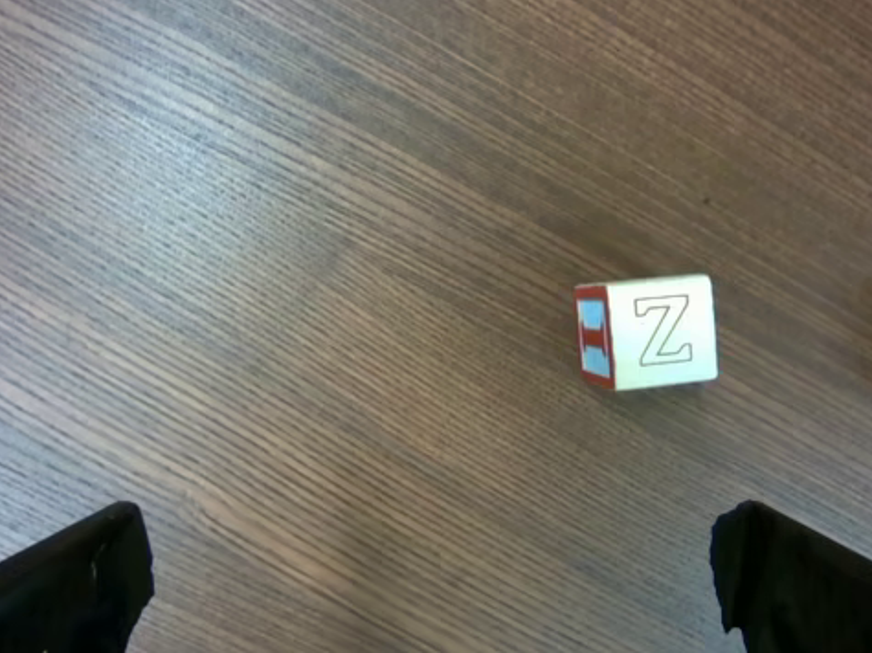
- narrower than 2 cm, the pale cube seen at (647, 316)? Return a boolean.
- false
